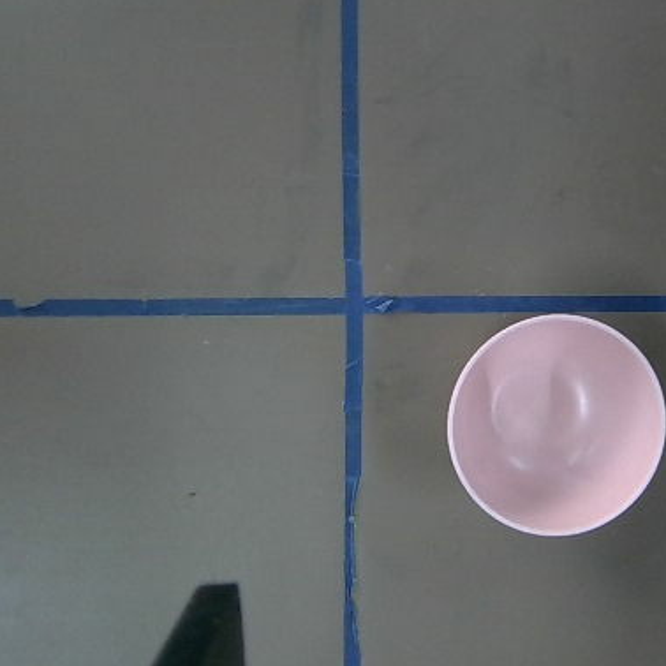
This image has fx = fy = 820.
fingertips to the bowl near (555,407) (centimeters): 33.3
